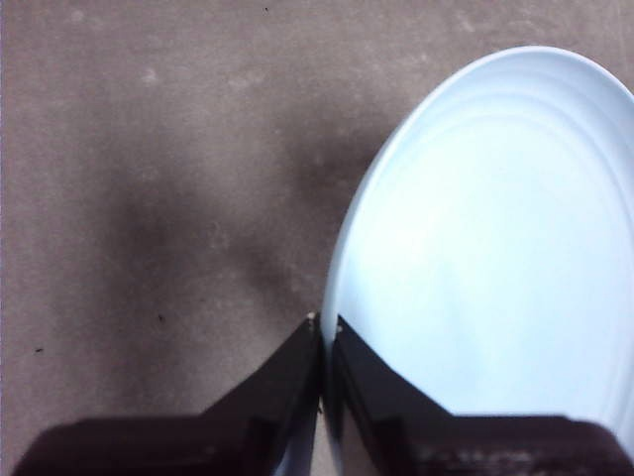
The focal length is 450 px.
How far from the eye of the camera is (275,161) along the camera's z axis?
372 millimetres

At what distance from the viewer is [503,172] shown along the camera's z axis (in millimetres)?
185

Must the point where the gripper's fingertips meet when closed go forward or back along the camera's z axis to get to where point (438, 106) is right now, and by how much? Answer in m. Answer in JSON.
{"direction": "forward", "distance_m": 0.026}

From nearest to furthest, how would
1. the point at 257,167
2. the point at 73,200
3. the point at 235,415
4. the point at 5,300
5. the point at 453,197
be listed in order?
the point at 235,415 → the point at 453,197 → the point at 5,300 → the point at 73,200 → the point at 257,167

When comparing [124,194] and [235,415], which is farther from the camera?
[124,194]

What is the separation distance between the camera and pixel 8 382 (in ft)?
0.907

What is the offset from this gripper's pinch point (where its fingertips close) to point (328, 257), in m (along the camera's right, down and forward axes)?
(0.003, -0.013, 0.217)

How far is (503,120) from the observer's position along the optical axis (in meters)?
0.181

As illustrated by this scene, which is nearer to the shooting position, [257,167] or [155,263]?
[155,263]

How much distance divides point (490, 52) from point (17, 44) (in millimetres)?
440

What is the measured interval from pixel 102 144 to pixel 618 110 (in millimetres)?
333

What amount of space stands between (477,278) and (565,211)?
0.190 feet

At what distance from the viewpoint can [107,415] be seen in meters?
0.282

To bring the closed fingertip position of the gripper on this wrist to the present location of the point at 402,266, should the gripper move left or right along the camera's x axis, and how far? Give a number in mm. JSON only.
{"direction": "right", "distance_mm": 28}

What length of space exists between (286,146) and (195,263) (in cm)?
12.5

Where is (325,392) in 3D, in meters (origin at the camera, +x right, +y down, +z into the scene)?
(0.000, 0.042, 0.123)

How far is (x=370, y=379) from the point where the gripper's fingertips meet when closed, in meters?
0.042

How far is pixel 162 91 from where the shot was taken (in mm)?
373

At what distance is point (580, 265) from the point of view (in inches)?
8.17

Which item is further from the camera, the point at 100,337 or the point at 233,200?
the point at 233,200

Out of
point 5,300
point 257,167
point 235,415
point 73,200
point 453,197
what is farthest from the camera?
point 257,167

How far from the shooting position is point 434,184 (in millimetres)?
169

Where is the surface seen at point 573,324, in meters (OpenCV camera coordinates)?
(0.113, 0.039, 0.206)

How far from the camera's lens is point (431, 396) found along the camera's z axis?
0.552 feet

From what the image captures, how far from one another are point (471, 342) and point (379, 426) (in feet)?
0.408

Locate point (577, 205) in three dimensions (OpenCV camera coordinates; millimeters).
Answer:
(115, -15, 205)

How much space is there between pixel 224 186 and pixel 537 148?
0.234 m
